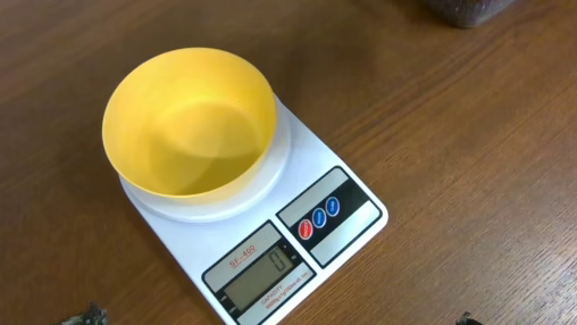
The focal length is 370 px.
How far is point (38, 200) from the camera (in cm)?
32.1
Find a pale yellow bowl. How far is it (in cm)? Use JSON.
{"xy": [187, 128], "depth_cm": 29.7}
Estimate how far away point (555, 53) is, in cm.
37.5
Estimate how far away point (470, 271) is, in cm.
29.4
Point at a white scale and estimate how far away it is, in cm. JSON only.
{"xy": [258, 246], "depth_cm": 28.1}
